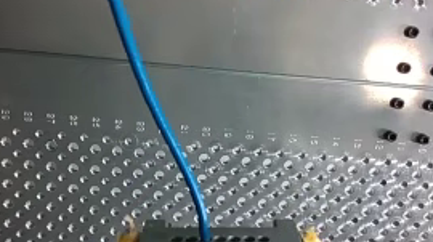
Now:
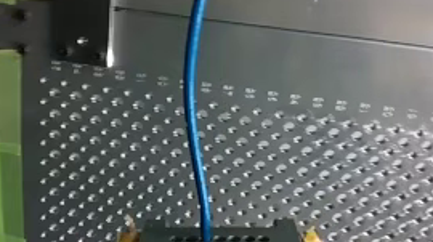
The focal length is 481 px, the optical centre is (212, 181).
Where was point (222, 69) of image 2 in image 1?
[42, 99]
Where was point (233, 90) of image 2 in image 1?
[56, 118]
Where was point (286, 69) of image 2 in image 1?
[104, 96]
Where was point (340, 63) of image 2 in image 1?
[155, 88]
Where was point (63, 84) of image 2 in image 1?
out of view
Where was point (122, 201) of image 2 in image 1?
out of view
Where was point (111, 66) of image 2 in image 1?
out of view
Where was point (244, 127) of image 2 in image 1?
[72, 154]
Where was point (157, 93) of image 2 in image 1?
out of view
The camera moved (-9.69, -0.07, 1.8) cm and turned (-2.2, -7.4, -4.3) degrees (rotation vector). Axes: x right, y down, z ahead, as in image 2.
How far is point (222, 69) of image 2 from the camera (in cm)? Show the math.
In image 1: (42, 99)
Lens distortion: small
Corrected for the turn = (42, 99) rotated by (2.2, 7.4, 4.3) degrees = (115, 73)
Disparity in x = 115 - 222 = -107 px
Pixels from centre = 115 - 212 = -97 px
Depth = (focal length * move right - pixels from centre * move ahead) / disparity = (481 * (-9.69) - (-97) * 1.8) / (-107) = (-4660.89 - (-174.6)) / (-107) = -4486.29 / (-107) = 41.9 cm
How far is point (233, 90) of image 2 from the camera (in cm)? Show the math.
In image 1: (56, 118)
Lens distortion: small
Corrected for the turn = (56, 118) rotated by (2.2, 7.4, 4.3) degrees = (127, 92)
Disparity in x = 127 - 233 = -106 px
Pixels from centre = 127 - 212 = -85 px
Depth = (focal length * move right - pixels from centre * move ahead) / disparity = (481 * (-9.69) - (-85) * 1.8) / (-106) = (-4660.89 - (-153)) / (-106) = -4507.89 / (-106) = 42.5 cm
